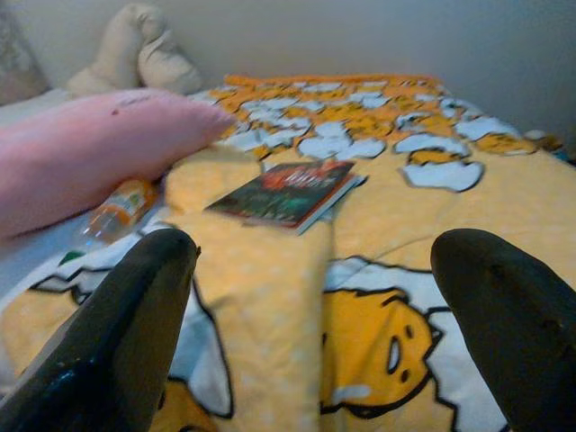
depth at point (546, 352) = 6.4 cm
nearer of point (475, 121) and point (221, 415) = Point (221, 415)
point (325, 329) distance from point (546, 352) = 29.3 cm
point (274, 295) / point (247, 337) distance = 4.1 cm
point (373, 236) rearward offset from point (247, 337) = 14.3 cm
depth to point (274, 295) = 31.5 cm
Euclidean point (373, 236)–point (475, 121) = 55.5 cm
point (325, 329) depth from viewpoint = 34.4 cm
